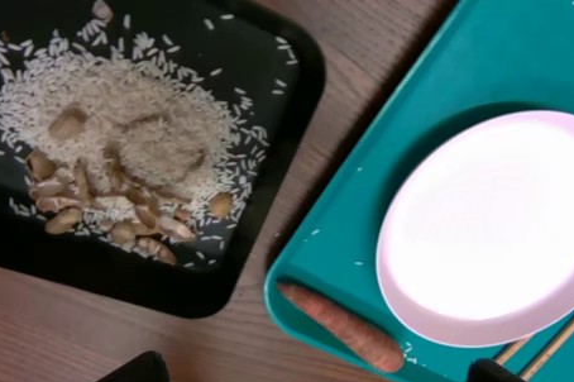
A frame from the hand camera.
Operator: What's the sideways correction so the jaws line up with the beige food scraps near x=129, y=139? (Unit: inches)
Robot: 4.2 left
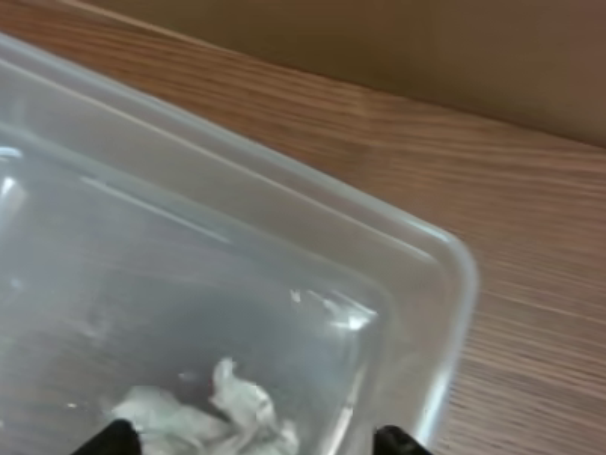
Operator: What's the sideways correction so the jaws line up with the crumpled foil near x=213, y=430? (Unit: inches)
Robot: 0.9 left
